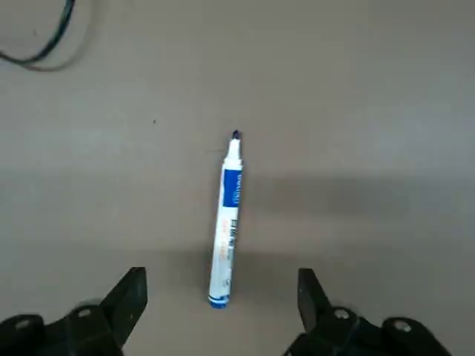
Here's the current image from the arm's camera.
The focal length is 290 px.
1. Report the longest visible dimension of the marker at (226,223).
That's around 13.8 centimeters.
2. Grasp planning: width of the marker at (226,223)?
Around 1.6 centimeters, I'd say.
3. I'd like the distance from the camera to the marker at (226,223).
It's roughly 21.9 centimeters from the lens.
